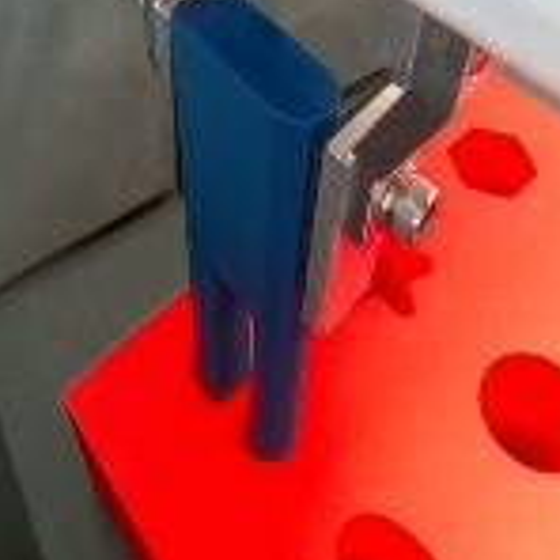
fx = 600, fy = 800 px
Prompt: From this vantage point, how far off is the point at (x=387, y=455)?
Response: Approx. 7.4 in.

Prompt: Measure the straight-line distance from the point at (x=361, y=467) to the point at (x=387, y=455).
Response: Approx. 0.4 in.

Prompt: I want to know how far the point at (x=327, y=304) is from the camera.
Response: Approx. 5.2 in.

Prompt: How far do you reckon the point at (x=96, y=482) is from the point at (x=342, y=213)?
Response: Approx. 6.0 in.

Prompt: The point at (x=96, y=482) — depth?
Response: Approx. 8.7 in.

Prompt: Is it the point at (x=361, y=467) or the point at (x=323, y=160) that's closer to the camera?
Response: The point at (x=323, y=160).

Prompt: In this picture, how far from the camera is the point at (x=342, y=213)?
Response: Approx. 4.5 in.

